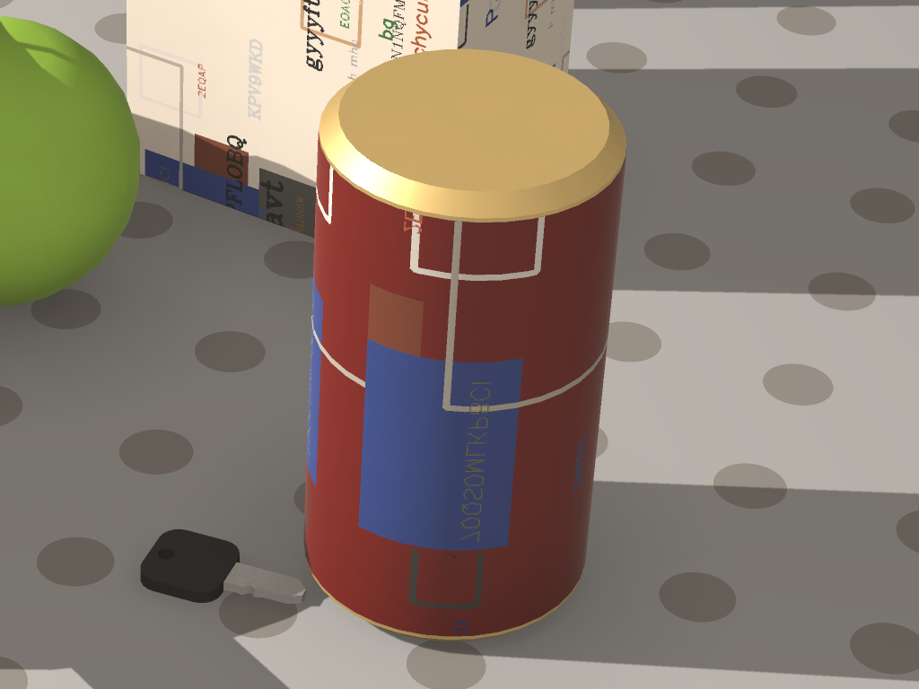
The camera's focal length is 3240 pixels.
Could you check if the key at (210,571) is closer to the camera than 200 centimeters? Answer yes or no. yes
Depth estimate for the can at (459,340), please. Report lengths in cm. 68.5
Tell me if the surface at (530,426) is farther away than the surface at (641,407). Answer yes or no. no
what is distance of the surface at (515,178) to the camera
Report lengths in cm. 67.3
